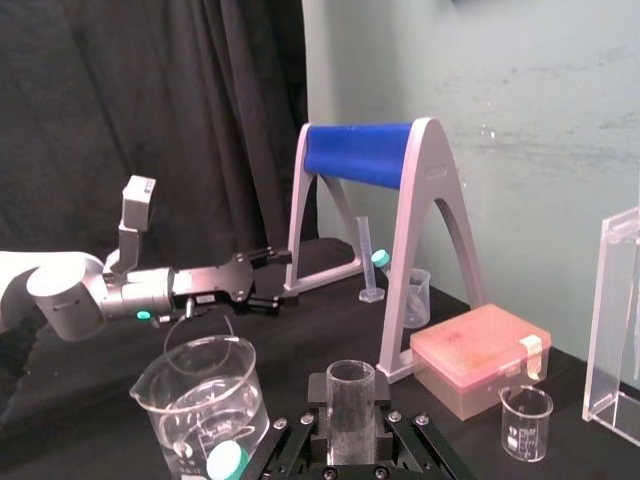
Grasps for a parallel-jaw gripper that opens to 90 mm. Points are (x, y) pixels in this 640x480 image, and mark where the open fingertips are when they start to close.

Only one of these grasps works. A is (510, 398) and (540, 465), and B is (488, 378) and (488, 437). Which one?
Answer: A

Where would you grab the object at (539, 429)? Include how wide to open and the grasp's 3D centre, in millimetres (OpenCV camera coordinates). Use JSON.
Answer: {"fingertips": [[486, 420], [565, 437]], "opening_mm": 60, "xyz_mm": [171, 156, 333]}

